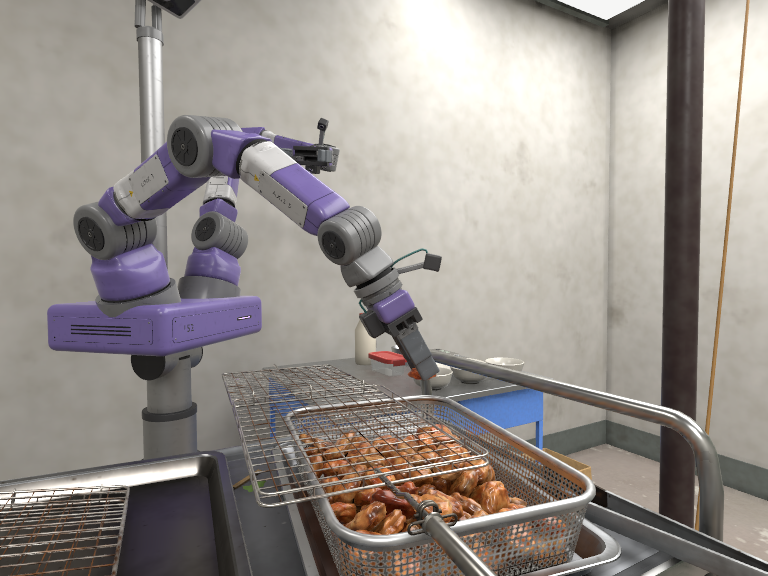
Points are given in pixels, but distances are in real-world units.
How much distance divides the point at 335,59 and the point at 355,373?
138.2 cm

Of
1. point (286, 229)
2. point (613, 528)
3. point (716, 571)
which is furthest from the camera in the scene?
point (286, 229)

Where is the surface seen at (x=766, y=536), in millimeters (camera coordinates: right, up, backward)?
(1660, -1079, -2035)

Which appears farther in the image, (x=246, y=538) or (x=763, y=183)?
(x=763, y=183)

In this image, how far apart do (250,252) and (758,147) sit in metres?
2.519

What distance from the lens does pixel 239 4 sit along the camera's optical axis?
73.83 inches

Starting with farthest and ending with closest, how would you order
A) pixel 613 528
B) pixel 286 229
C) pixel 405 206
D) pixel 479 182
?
pixel 479 182
pixel 405 206
pixel 286 229
pixel 613 528

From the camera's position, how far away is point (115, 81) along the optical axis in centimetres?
167.4

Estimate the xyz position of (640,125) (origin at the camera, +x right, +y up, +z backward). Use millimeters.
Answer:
(1568, 993, -2865)

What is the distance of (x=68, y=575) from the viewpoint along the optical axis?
462 millimetres

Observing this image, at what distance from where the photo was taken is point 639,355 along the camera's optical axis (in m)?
2.908

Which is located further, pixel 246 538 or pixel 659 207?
pixel 659 207

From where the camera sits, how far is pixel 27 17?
154.5cm

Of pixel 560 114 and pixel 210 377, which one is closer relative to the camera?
pixel 210 377

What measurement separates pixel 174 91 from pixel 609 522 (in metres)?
1.909

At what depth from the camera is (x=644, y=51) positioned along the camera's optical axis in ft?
9.293

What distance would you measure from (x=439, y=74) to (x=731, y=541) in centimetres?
249.8

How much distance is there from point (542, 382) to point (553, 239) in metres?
2.322

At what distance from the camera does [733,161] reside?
0.941m

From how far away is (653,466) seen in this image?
2.757m

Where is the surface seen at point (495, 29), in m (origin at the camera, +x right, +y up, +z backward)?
(0.604, 1.399, -2.538)

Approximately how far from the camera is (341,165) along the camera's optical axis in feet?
6.946

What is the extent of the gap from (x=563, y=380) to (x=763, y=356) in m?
0.991
